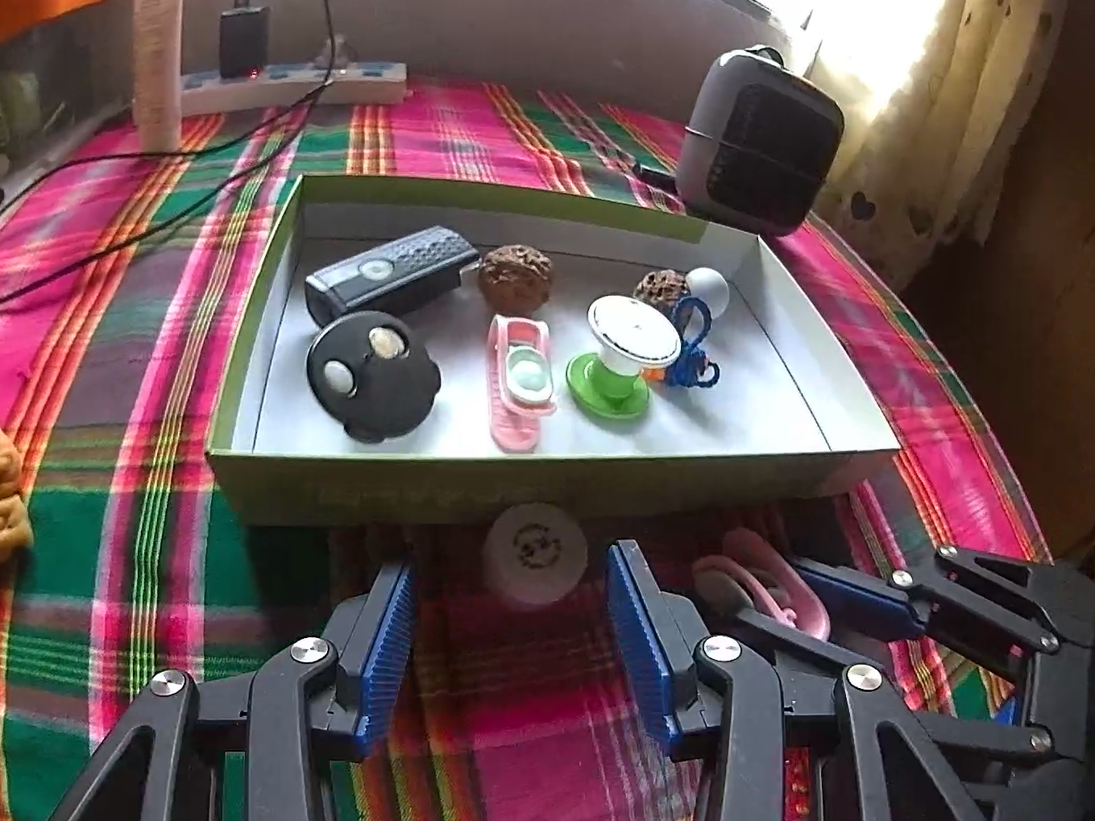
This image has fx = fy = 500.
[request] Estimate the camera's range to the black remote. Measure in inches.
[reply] 6.5 inches from the camera.
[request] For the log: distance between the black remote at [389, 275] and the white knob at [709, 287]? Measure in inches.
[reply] About 5.7 inches apart.
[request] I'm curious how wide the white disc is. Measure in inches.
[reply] 1.1 inches or so.
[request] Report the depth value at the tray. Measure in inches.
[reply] 4.9 inches from the camera.
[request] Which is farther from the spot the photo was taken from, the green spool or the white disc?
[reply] It would be the green spool.
